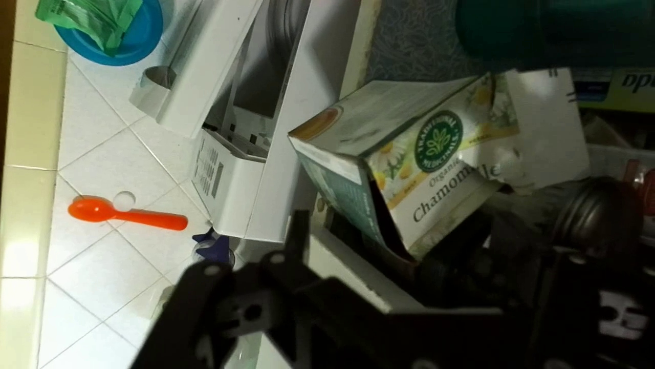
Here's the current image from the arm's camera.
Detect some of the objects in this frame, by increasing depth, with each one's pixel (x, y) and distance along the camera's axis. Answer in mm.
- chamomile tea box: [406, 163]; 176 mm
- blue plastic plate: [145, 32]; 510 mm
- orange plastic spoon: [90, 209]; 529 mm
- small white round object: [124, 201]; 553 mm

